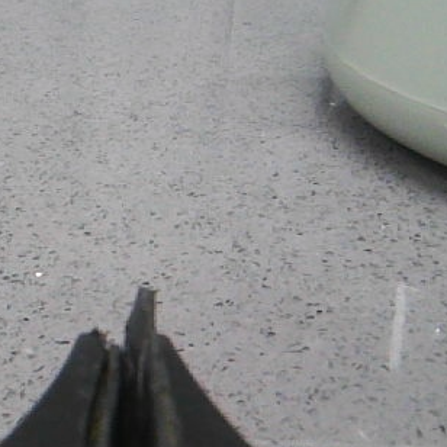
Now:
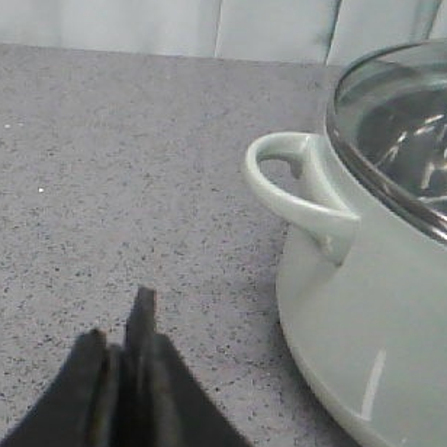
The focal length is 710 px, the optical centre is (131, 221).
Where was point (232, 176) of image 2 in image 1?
[266, 15]
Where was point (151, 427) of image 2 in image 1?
on the gripper
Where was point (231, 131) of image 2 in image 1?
out of view
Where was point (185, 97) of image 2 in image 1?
out of view
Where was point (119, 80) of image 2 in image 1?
out of view
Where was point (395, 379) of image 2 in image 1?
out of view
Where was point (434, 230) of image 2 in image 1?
out of view
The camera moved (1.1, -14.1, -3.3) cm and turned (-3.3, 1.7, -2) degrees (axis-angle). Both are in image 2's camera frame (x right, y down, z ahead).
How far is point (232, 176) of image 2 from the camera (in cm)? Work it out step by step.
In image 1: (266, 15)
Lens distortion: small
With the camera's turn undone = (266, 15) rotated by (3.3, -1.7, 2) degrees = (254, -24)
Disparity in y = -24 - 176 = -200 px
Pixels from centre = -24 - 221 = -245 px
Depth = (focal length * move down - pixels from centre * move ahead) / disparity = (710 * (-14.1) - (-245) * (-3.3)) / (-200) = (-10011 - 808.5) / (-200) = -10819.5 / (-200) = 54.1 cm
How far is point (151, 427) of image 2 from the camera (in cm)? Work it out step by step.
In image 1: it moves with the camera, so can't triangulate
Depth ≈ 9.5 cm
